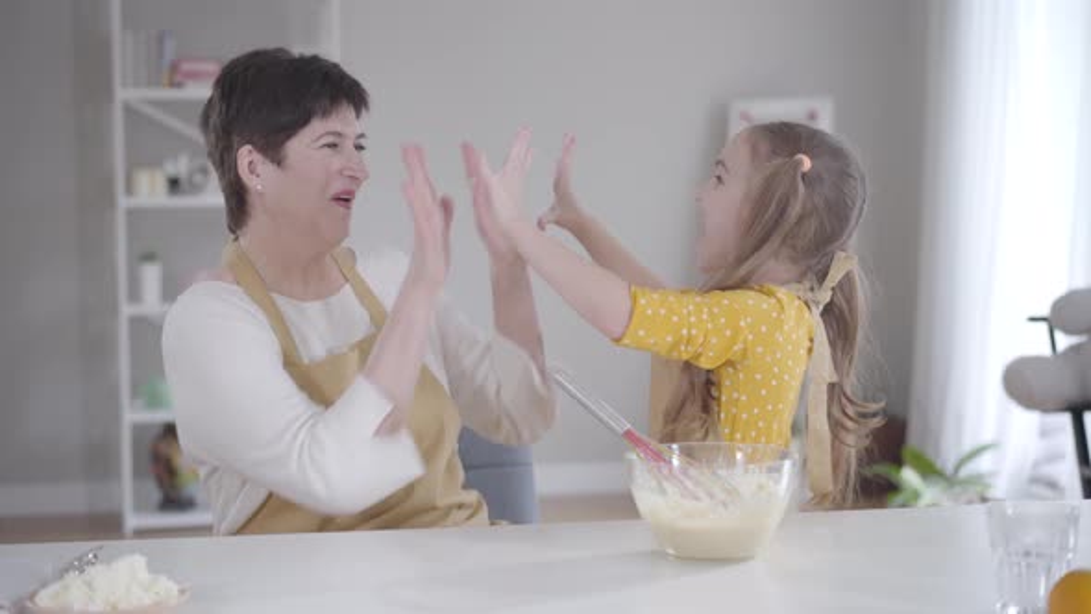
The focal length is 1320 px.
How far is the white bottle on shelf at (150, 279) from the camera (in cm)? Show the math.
Edge pixels: (150, 251), (150, 306)
Physical size ≈ 20.7 cm
Size in the image = 306 − 251 = 55 px
Depth = focal length × physical size / size in the image = 1320 × 20.7 / 55 = 496.8 cm
